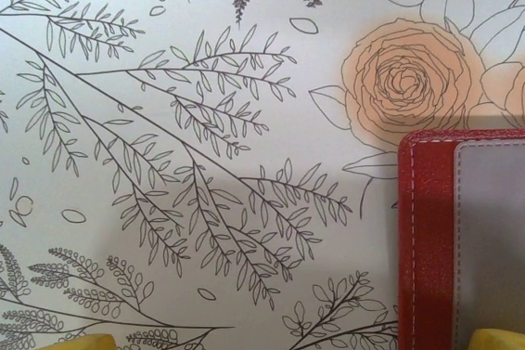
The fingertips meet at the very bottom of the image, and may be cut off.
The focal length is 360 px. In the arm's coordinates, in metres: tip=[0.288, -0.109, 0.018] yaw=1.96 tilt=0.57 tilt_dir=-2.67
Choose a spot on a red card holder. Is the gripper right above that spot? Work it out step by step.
Red card holder: at (427, 152)
Where the gripper would land: (296, 342)
Gap right in the image ≈ 0.036 m
Gap up in the image ≈ 0.050 m
Image right, in the arm's axes = (cos(yaw), sin(yaw)) = (cos(1.96), sin(1.96)) = (-0.379, 0.925)
Image up, in the arm's axes = (-sin(yaw), cos(yaw)) = (-0.925, -0.379)
Move = gap right × image right + gap up × image up = 0.036 × (-0.379, 0.925) + 0.050 × (-0.925, -0.379) = (-0.060, 0.014) m
New position = tip + move = (0.288, -0.109) + (-0.060, 0.014) = (0.228, -0.095) m
Distance to move = √((-0.060)² + 0.014²) = 0.062 m
Lined up (within 0.02 m)? 0.062 ≥ 0.02, so no
